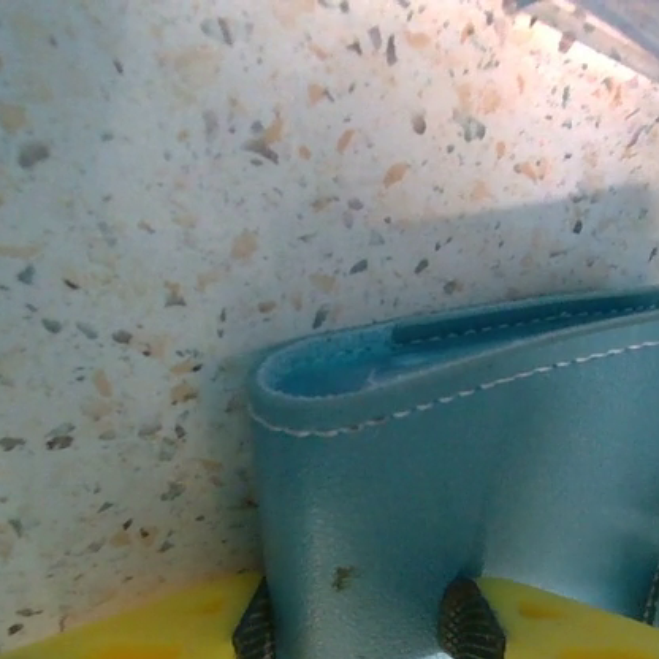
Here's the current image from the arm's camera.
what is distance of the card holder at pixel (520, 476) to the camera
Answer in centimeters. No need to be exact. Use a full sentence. Seen from the camera, the card holder at pixel (520, 476) lies at a depth of 8 cm.
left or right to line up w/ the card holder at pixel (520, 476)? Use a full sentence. Horizontally, the card holder at pixel (520, 476) is offset from the gripper to the right.
